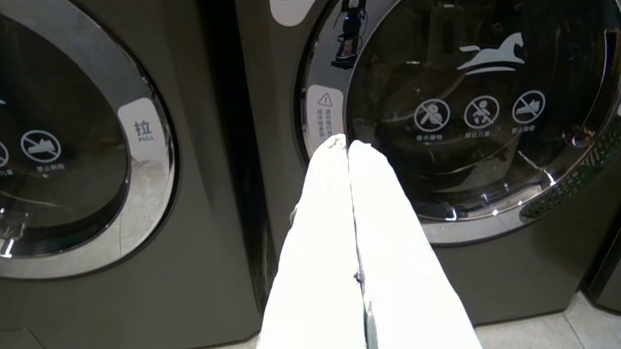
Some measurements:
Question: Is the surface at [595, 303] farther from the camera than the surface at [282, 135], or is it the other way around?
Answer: the surface at [595, 303]

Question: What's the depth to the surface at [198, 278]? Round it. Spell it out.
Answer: thirty-three inches

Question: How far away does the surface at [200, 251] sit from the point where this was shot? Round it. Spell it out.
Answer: thirty-one inches

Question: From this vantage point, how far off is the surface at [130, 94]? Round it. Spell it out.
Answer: twenty-four inches

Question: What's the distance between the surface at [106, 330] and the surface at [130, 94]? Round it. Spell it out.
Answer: twenty-two inches

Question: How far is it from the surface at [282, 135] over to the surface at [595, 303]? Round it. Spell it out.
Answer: thirty-three inches

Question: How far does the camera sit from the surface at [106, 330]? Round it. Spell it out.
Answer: thirty-five inches

